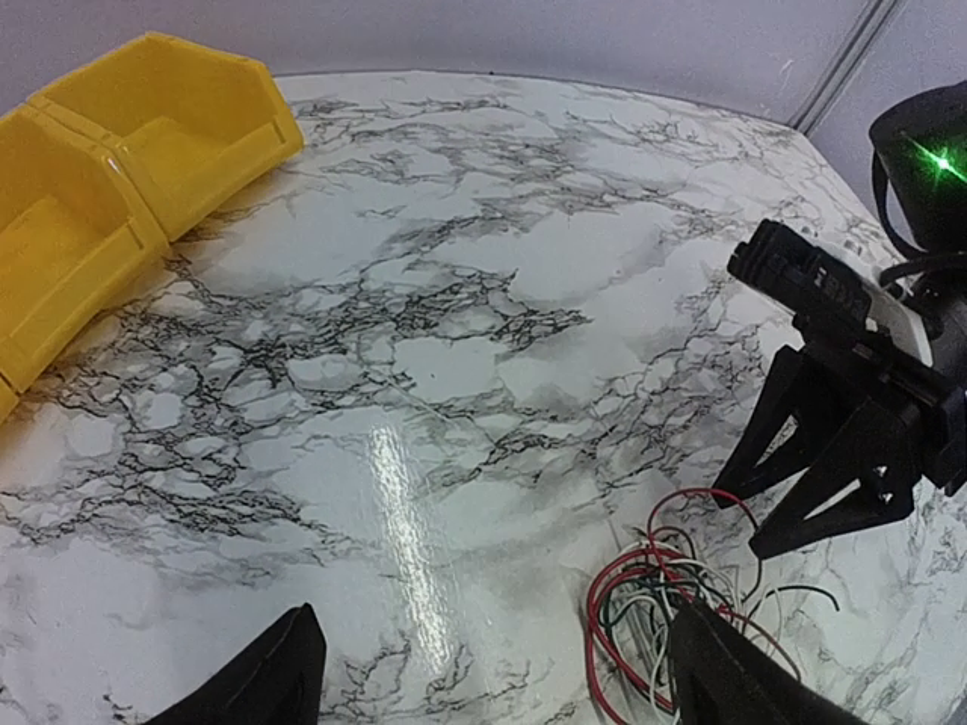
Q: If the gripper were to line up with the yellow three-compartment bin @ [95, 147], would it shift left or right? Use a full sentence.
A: To center on the yellow three-compartment bin @ [95, 147], the arm must translate left.
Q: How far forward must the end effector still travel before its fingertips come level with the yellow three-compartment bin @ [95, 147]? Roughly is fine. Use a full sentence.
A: The approach depth from the fingertips to the yellow three-compartment bin @ [95, 147] is about 0.17 m.
